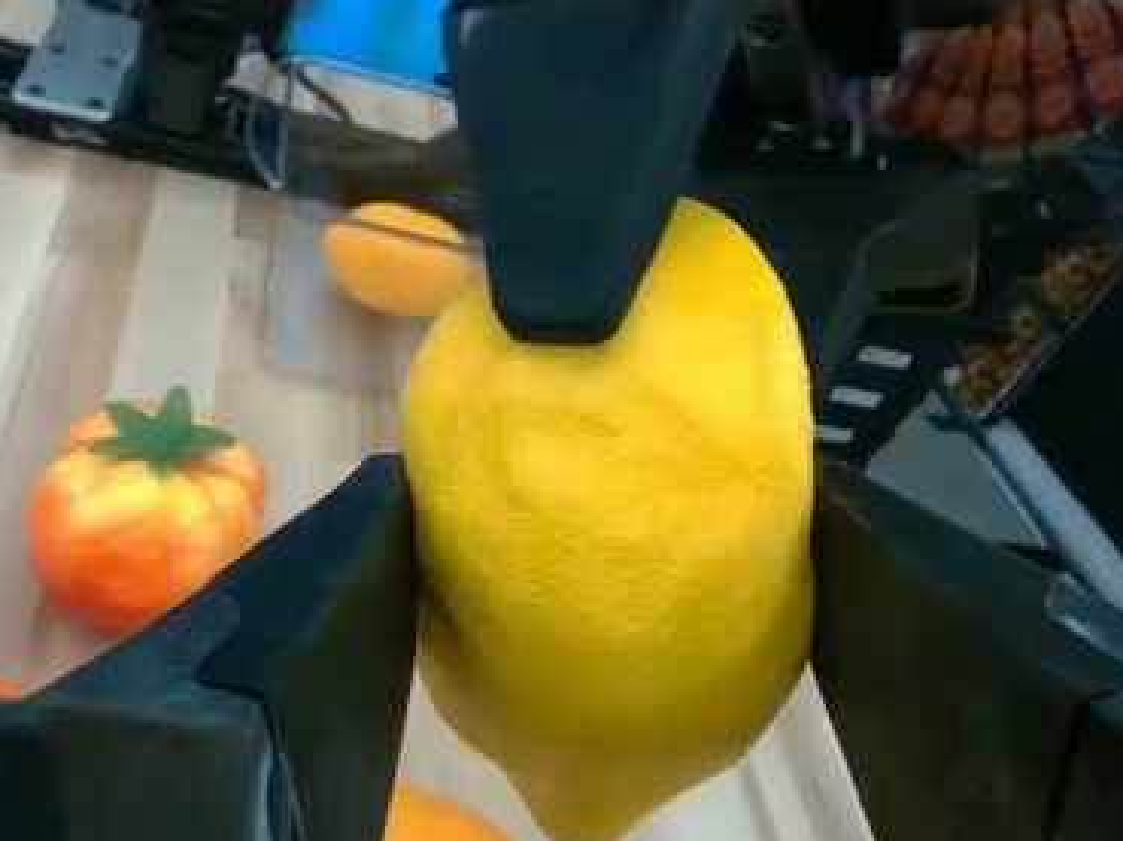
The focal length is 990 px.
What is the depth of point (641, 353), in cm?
9.7
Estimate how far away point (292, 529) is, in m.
0.085
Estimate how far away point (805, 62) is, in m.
0.166
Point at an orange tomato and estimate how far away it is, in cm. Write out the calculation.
Pixel: (147, 514)
Edge pixels: (43, 587), (224, 434)
Apparent size = √((224 - 43)² + (587 - 434)²) = 237 px
Physical size ≈ 7.5 cm
Distance from the camera = focal length × physical size / apparent size = 990 × 7.5 / 237 = 31.3 cm
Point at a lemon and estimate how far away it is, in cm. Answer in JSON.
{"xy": [605, 459], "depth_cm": 9.3}
